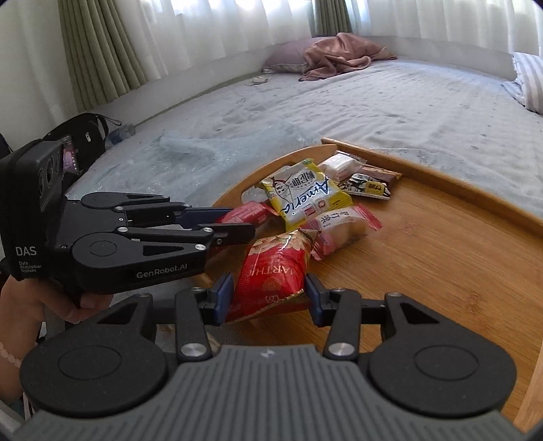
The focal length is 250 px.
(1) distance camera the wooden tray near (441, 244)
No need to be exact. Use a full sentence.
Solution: The distance from the camera to the wooden tray near (441, 244) comes out to 18 centimetres.
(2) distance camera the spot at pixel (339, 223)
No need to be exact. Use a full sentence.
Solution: The distance from the camera to the spot at pixel (339, 223) comes out to 20 centimetres.
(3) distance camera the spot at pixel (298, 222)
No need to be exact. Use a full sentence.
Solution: The distance from the camera to the spot at pixel (298, 222) comes out to 24 centimetres.
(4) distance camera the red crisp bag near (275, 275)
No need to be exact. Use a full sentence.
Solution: The distance from the camera to the red crisp bag near (275, 275) comes out to 13 centimetres.
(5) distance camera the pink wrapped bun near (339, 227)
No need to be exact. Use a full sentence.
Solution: The distance from the camera to the pink wrapped bun near (339, 227) comes out to 20 centimetres.
